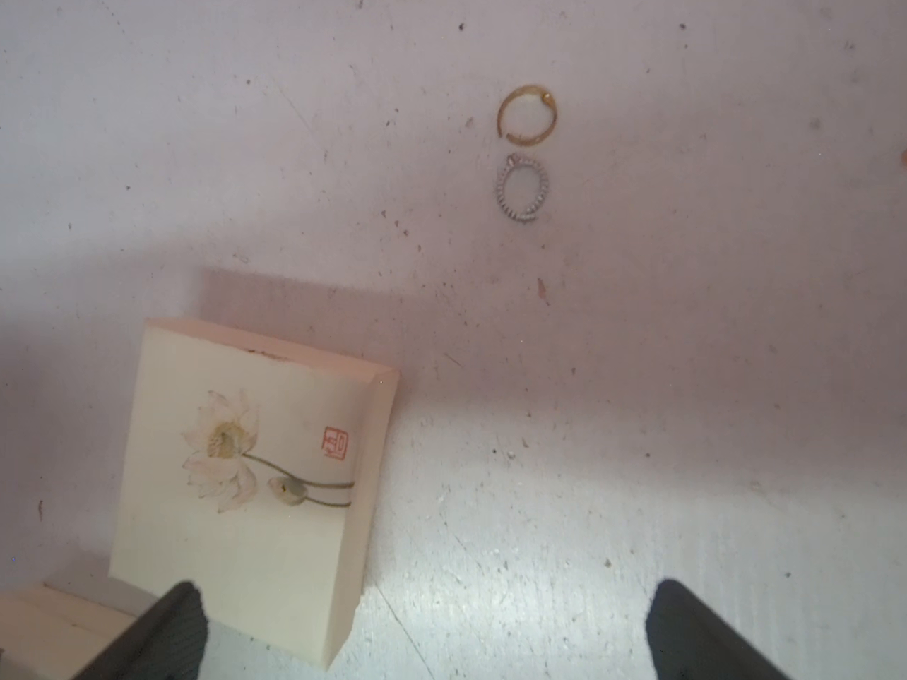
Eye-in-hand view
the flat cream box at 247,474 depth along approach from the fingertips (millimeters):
61
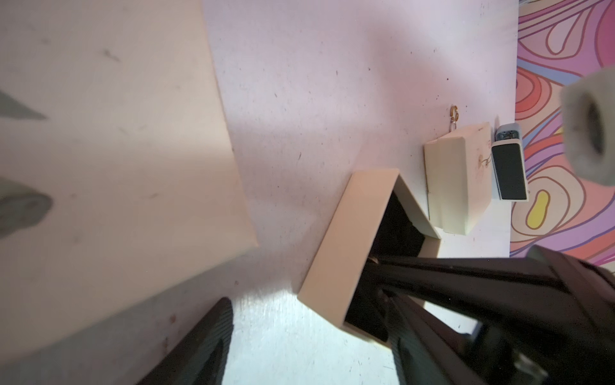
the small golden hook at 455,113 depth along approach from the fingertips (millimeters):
214
